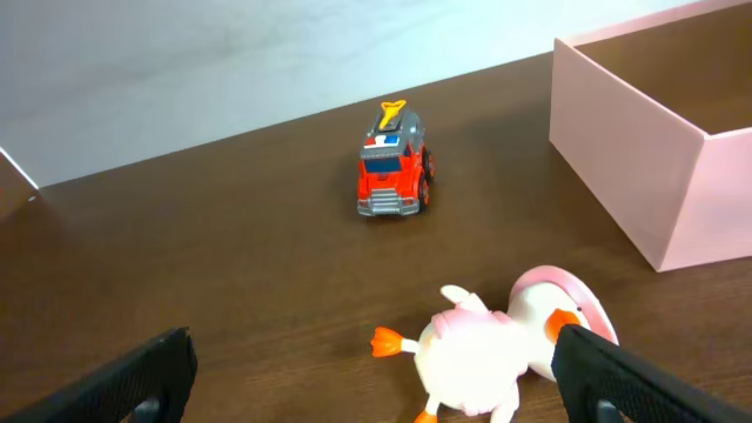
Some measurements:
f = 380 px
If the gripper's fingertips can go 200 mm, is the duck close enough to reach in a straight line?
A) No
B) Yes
B)
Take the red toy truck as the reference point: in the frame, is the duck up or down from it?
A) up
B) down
B)
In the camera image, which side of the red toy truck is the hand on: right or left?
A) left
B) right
A)
